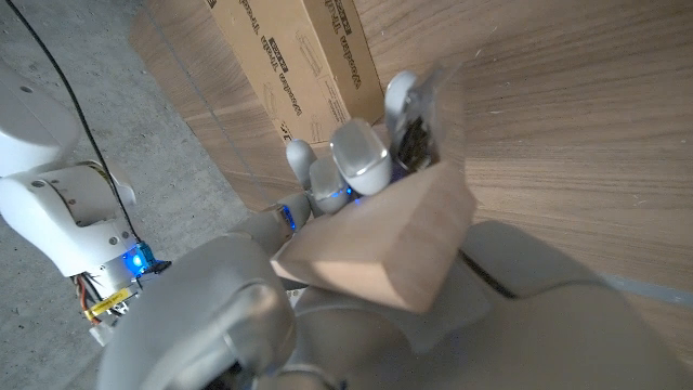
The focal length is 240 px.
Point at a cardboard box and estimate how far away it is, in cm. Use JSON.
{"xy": [295, 38], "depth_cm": 23.2}
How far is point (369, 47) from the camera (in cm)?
26.5
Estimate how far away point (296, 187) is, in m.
0.578
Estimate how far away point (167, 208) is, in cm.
74.6
